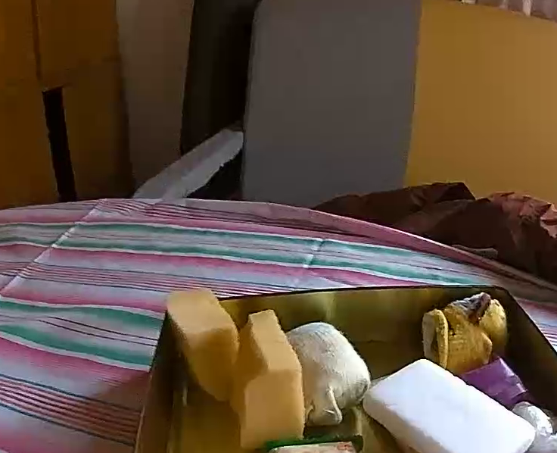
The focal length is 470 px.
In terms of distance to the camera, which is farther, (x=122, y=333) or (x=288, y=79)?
(x=288, y=79)

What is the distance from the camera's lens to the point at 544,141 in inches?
34.84

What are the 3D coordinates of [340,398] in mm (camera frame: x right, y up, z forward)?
(39, -106, 273)

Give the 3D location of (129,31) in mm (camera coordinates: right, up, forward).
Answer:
(-460, 640, 1335)

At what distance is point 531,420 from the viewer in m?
0.241

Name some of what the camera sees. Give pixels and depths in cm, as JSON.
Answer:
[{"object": "chair", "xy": [447, 114], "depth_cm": 93.7}]

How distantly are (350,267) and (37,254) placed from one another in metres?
0.382

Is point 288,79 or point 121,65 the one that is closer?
point 288,79

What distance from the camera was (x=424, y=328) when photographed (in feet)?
1.114

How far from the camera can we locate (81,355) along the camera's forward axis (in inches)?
14.13

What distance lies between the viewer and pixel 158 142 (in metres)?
1.467

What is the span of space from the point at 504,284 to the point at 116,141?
4.052 ft

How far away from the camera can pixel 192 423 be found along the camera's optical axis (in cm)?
28.9

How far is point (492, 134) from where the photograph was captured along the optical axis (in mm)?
917

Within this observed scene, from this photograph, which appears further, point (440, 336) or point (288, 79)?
point (288, 79)

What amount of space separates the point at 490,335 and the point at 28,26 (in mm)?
1148

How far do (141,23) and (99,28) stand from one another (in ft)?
0.465

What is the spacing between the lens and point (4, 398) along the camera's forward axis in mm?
310
